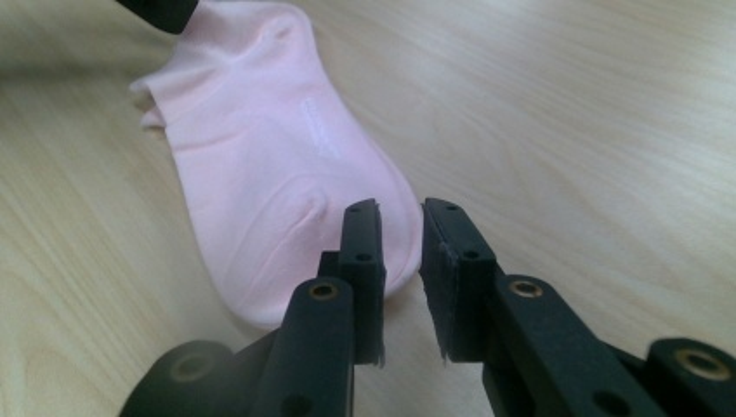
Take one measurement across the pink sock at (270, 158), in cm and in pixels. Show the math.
Real size ≈ 8.0 cm
Edges: (187, 196), (355, 121)
Apparent size = √((355 - 187)² + (196 - 121)²) = 184 px
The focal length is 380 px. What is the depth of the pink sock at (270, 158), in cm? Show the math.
Depth = focal length · real size / apparent size = 380 · 8.0 / 184 = 16.5 cm
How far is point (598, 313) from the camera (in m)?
0.129
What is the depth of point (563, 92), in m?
0.194
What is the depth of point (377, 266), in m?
0.074
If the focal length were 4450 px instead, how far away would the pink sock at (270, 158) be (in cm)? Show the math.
Depth = focal length · real size / apparent size = 4450 · 8.0 / 184 = 193.5 cm
